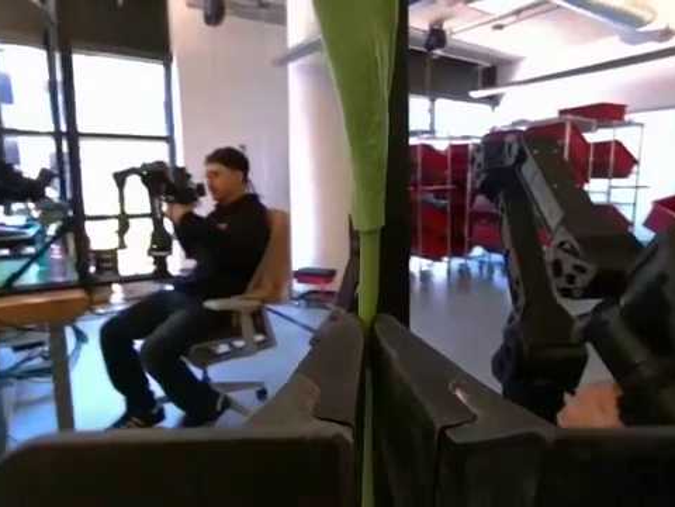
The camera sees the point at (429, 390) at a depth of 6.8 cm.
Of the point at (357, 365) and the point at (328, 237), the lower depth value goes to the point at (357, 365).
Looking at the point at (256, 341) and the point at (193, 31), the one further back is the point at (193, 31).
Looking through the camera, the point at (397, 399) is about 7.8 cm away.
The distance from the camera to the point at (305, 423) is 5.9 cm.
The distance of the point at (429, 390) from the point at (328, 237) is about 422.1 cm.
